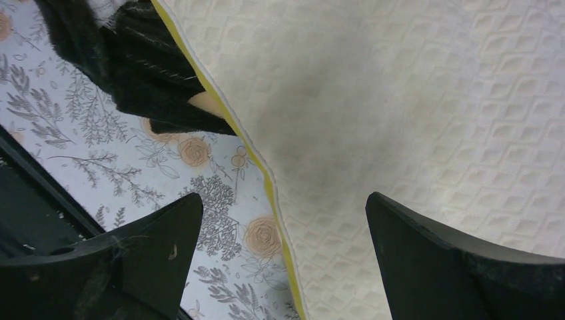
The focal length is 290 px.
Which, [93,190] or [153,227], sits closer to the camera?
[153,227]

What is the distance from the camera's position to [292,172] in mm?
186

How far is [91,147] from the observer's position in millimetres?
270

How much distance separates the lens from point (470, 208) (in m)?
0.18

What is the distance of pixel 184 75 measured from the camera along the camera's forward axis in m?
0.21

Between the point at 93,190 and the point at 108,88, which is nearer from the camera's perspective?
the point at 108,88

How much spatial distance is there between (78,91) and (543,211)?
38.0 centimetres

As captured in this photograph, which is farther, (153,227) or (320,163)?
(320,163)

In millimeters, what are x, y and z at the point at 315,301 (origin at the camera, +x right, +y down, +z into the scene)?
(21, 96, 200)

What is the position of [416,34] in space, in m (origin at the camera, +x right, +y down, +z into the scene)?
(0.077, -0.076, 0.168)

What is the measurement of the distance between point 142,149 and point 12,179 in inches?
4.88

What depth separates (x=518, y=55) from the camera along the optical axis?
0.17 meters

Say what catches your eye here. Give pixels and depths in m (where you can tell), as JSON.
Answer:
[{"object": "pillow", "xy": [413, 100], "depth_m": 0.174}, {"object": "pillowcase", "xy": [133, 60], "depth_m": 0.196}, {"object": "yellow-green band", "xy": [270, 183]}]

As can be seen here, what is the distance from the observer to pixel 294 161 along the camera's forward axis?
184mm

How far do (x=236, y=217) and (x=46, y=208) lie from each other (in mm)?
179

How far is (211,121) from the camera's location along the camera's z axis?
0.804 ft

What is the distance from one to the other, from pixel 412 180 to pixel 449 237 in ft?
0.33

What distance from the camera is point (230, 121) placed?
0.607 ft
